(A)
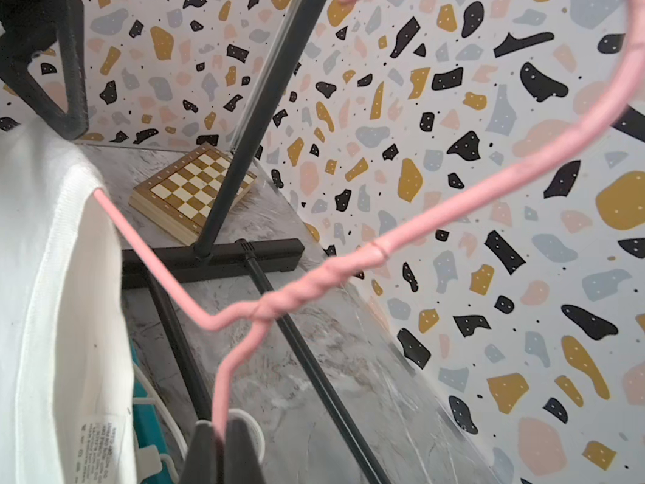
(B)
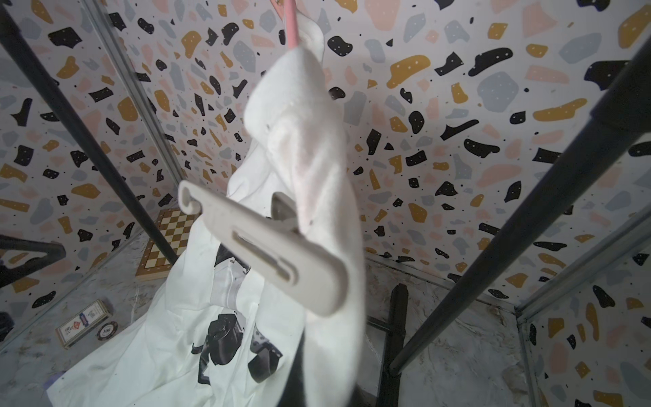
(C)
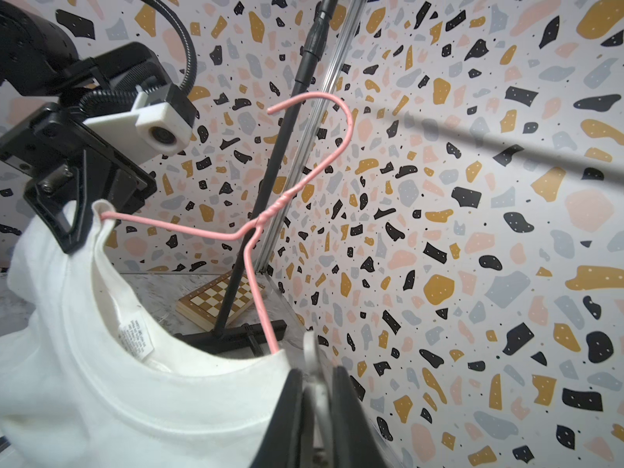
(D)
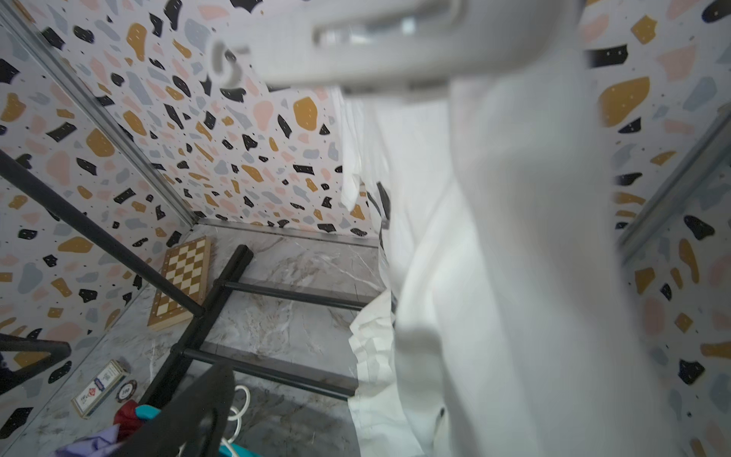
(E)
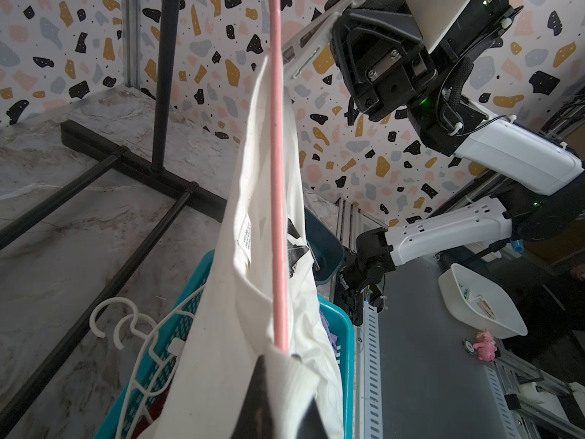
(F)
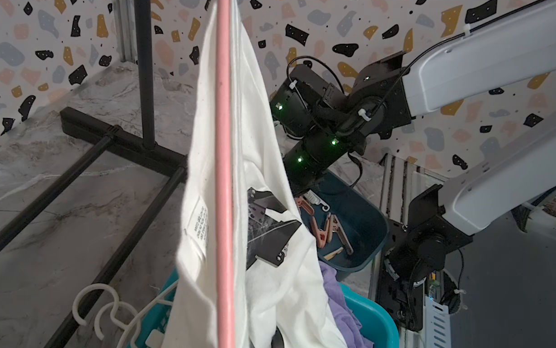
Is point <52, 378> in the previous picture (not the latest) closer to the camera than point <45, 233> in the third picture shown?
nope
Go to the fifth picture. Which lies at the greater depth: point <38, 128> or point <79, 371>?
point <38, 128>
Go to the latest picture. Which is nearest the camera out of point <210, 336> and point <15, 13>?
point <210, 336>
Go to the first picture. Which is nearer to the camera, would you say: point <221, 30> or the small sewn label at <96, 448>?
the small sewn label at <96, 448>
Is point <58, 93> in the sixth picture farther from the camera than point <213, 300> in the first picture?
yep
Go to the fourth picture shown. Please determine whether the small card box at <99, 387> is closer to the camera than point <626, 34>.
nope
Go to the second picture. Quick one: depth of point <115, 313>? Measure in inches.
22.9 inches
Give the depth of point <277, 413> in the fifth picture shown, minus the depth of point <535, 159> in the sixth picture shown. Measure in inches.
-13.0 inches
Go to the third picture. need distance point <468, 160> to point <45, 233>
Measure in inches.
25.4 inches
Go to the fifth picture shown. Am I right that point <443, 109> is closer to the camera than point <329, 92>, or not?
yep
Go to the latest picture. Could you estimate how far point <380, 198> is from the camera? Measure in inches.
27.6 inches
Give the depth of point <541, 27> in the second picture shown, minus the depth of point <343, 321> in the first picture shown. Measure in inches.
-13.6 inches
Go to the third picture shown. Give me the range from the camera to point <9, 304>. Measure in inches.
19.7 inches
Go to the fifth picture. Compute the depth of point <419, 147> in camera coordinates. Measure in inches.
28.3 inches
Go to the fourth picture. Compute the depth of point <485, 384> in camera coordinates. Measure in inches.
3.4 inches
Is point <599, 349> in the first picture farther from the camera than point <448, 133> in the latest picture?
nope
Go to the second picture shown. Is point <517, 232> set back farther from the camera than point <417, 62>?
nope
